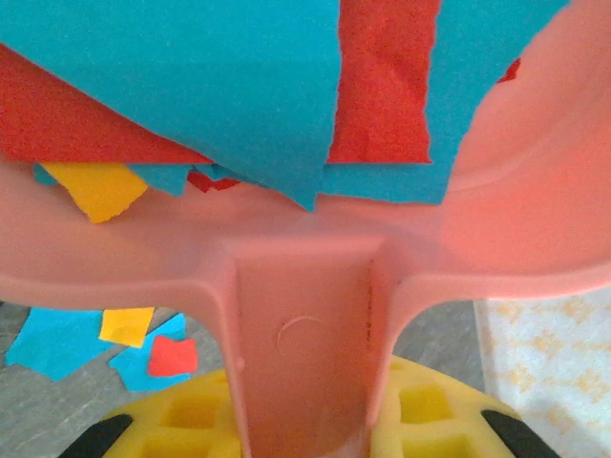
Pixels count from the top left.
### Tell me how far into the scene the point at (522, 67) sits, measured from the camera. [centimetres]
approx. 7.1cm

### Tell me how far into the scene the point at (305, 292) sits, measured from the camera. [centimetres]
approx. 6.4cm

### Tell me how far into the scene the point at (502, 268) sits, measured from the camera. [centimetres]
approx. 6.0cm

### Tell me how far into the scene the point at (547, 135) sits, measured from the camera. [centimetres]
approx. 7.4cm

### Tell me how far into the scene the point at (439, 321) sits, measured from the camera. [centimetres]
approx. 69.4cm

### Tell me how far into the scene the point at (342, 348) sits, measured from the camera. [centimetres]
approx. 6.7cm

